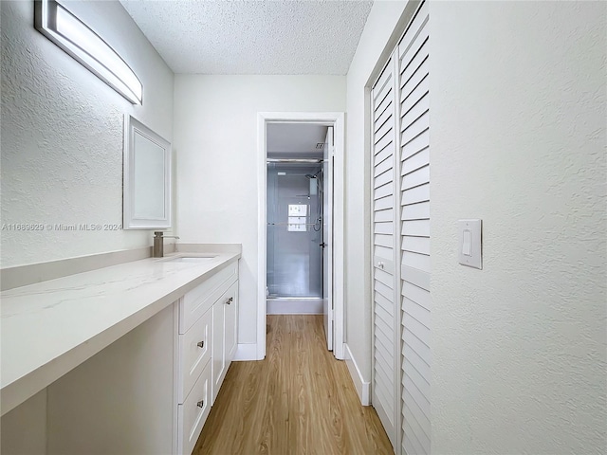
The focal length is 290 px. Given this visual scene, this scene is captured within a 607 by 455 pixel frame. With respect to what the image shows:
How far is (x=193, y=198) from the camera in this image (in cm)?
234

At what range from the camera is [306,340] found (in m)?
2.72

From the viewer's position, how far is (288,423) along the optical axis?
61.6 inches

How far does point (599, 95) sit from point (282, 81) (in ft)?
7.49

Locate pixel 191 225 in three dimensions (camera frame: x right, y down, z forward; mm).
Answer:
(-915, -19, 2344)

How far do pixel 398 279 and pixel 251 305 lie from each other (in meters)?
1.41

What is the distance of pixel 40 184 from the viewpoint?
3.68 ft

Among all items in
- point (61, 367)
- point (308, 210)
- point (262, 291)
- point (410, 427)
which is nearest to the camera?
point (61, 367)

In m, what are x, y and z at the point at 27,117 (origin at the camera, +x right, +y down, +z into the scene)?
(-1.02, -0.41, 1.06)

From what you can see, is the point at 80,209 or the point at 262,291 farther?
the point at 262,291

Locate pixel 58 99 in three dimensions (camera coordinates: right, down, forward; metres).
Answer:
(-1.01, -0.53, 1.19)

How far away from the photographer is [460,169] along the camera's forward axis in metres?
0.74

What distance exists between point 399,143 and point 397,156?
6 cm

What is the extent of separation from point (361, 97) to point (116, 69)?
1.41 m

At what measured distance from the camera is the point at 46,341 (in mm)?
565

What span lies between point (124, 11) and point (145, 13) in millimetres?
109

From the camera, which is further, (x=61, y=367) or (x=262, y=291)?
(x=262, y=291)

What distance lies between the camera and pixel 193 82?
235 centimetres

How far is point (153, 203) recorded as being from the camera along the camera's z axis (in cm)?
199

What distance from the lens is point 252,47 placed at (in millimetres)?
1996

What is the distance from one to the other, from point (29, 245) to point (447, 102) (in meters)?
1.51

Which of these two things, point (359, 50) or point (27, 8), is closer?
point (27, 8)

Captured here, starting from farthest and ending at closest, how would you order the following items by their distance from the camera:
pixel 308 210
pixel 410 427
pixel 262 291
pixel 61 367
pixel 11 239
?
pixel 308 210 > pixel 262 291 > pixel 410 427 > pixel 11 239 > pixel 61 367
